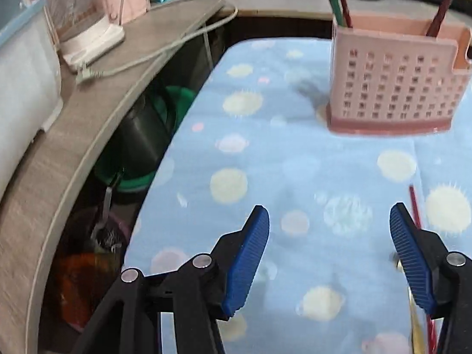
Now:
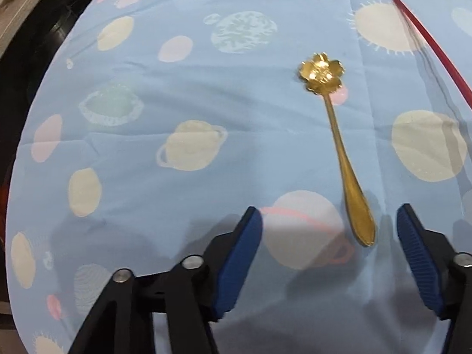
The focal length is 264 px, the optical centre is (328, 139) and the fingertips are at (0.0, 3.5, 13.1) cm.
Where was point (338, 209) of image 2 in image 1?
[408, 341]
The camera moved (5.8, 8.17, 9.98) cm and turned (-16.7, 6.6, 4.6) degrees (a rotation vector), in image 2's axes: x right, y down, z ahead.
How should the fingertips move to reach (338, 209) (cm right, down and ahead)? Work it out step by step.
Same point in image 1: (408, 341)
Lens distortion: too large to triangulate
Estimated depth ≈ 13.6 cm
Right of the camera = (x − centre x) × depth ÷ focal length = (338 − 328) × 13.6 ÷ 264 = 0.5 cm
Down from the camera = (y − centre y) × depth ÷ focal length = (209 − 139) × 13.6 ÷ 264 = 3.6 cm
From the fingertips = (right, down, depth) − fingertips = (0.5, 3.6, 13.6) − (0.0, 3.5, 13.1) = (0.5, 0.1, 0.5) cm
Between the fingers? yes
